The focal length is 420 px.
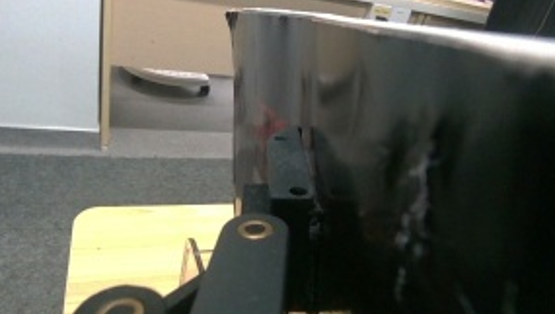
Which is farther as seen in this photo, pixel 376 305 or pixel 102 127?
pixel 102 127

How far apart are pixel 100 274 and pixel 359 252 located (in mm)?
374

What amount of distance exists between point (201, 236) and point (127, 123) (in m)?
1.389

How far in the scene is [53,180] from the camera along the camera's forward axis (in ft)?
4.443

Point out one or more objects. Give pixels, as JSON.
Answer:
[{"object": "magazine", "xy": [480, 197]}]

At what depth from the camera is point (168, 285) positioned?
400 millimetres

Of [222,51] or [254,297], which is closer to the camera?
[254,297]

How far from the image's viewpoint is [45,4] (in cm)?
124.4

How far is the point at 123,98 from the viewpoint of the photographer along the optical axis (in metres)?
1.879

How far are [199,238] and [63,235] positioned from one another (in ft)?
2.956

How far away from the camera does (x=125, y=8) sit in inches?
52.65

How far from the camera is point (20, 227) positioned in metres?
1.171

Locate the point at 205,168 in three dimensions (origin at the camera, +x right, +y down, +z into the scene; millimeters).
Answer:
(-270, 43, 1586)

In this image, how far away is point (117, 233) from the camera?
0.440 m

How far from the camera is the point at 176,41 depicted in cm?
145.2

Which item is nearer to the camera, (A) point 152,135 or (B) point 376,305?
(B) point 376,305

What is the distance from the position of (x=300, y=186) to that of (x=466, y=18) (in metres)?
1.868

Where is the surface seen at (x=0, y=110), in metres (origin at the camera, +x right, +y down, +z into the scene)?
(-0.929, -0.157, 1.387)
